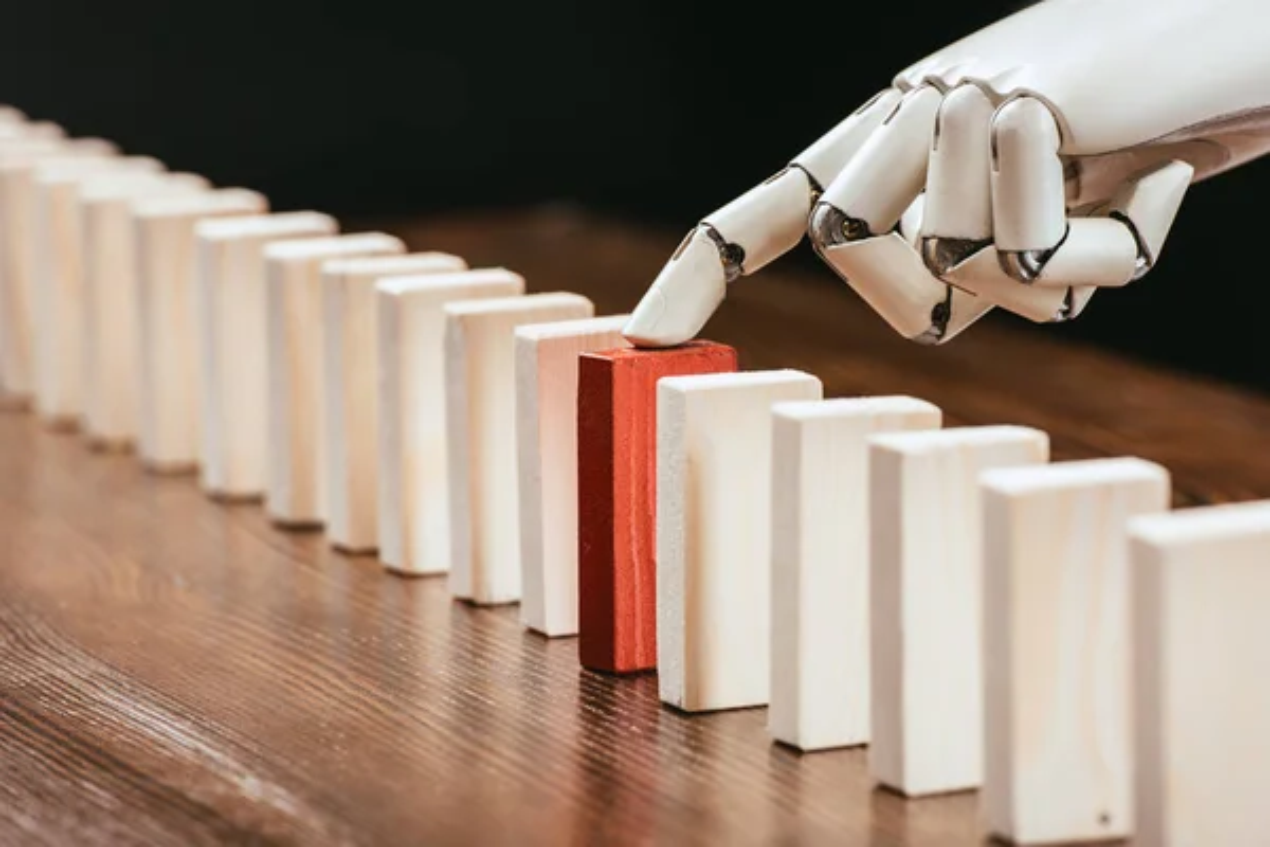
The actual distance between the white wooden block located at column 932, row 600 and the surface at column 466, row 454 is close to 18 cm.
Between the surface at column 466, row 454 and the white wooden block located at column 932, row 600, the one that comes first in depth is the white wooden block located at column 932, row 600.
Of the surface at column 729, row 259 and the surface at column 301, row 407, the camera is farther from the surface at column 301, row 407.
The distance between the lens and the surface at column 750, row 560 is 88 cm.
The actual distance between the surface at column 301, row 407 and the surface at column 729, row 259 is close to 19 cm.
